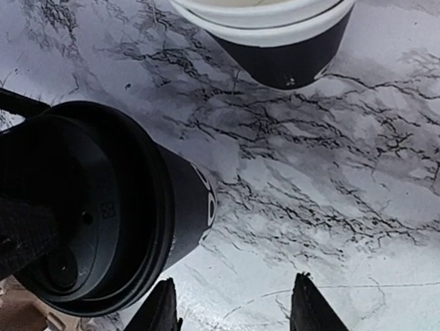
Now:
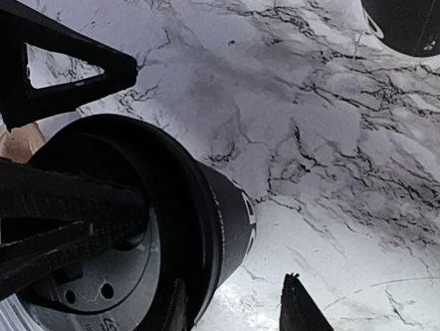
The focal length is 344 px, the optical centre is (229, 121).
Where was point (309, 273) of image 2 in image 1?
[206, 287]
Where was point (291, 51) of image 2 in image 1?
[177, 91]
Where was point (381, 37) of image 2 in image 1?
[250, 75]
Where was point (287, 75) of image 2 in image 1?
[174, 113]
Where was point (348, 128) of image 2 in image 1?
[229, 158]
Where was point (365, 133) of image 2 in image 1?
[244, 162]
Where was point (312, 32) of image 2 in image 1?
[195, 71]
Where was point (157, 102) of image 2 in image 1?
hidden
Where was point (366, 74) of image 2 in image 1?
[244, 107]
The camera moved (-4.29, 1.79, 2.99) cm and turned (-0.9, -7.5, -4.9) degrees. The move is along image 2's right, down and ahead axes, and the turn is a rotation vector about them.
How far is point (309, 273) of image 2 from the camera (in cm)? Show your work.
Same point in image 1: (206, 287)
Lens distortion: too large to triangulate
Depth by eye ~ 18.2 cm
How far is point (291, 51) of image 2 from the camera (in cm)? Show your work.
Same point in image 1: (177, 91)
Lens distortion: small
With the camera's turn undone = (177, 91) rotated by (0.9, 7.5, 4.9) degrees = (225, 84)
Disparity in x = 225 - 291 = -66 px
Pixels from centre = 225 - 229 = -4 px
Depth = (focal length * move right - pixels from centre * move ahead) / disparity = (344 * (-4.29) - (-4) * 2.99) / (-66) = (-1475.76 - (-11.96)) / (-66) = -1463.8 / (-66) = 22.2 cm
